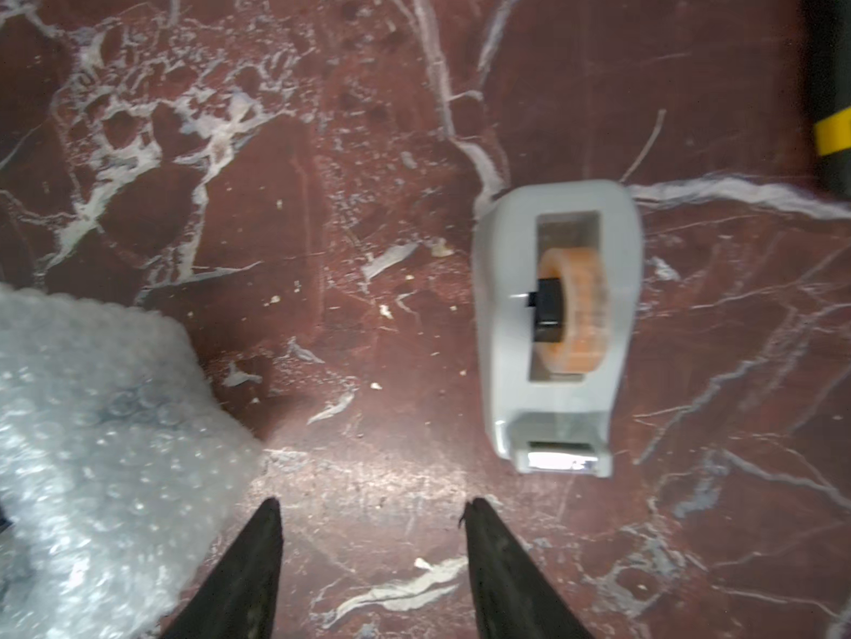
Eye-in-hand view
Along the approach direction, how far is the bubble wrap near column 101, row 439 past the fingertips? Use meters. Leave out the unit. 0.036
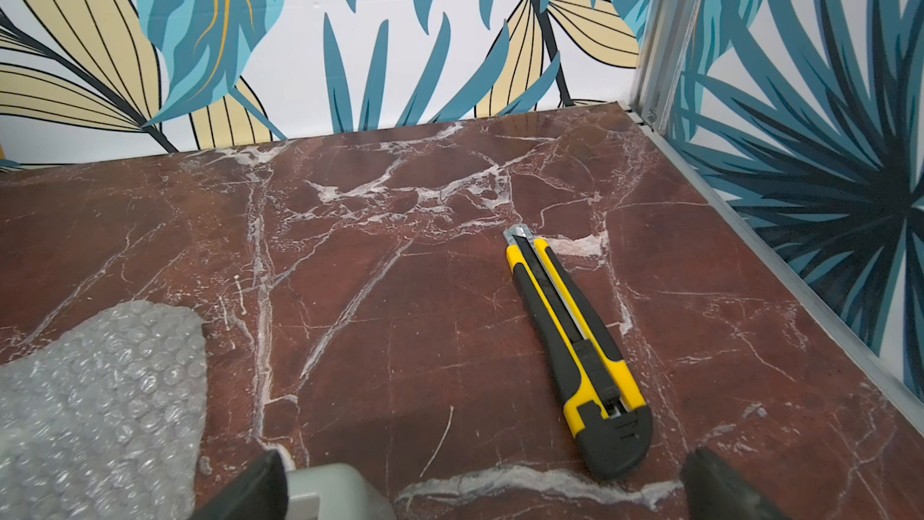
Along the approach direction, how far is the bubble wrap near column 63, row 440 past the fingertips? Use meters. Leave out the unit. 0.074
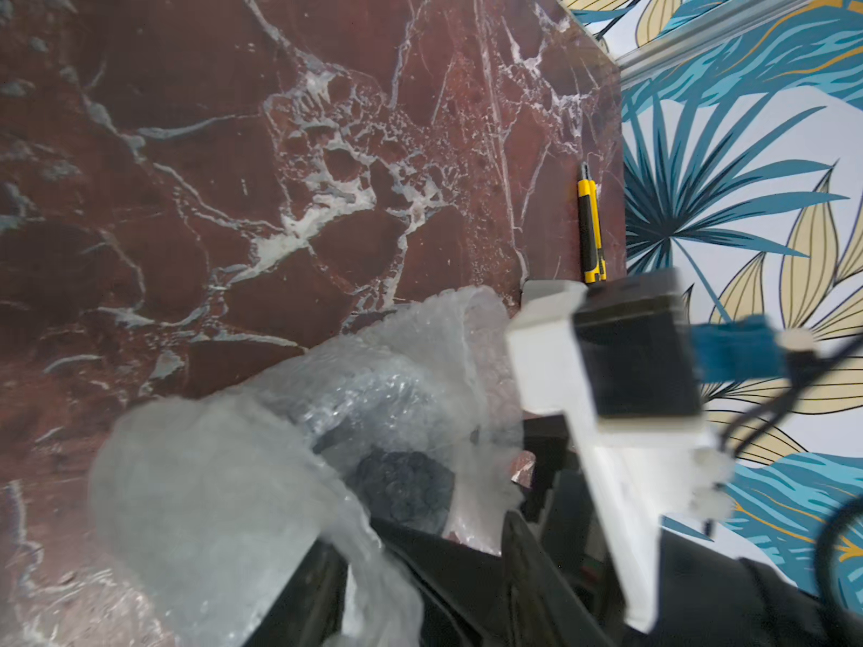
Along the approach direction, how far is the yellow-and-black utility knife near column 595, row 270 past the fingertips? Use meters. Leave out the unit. 0.380
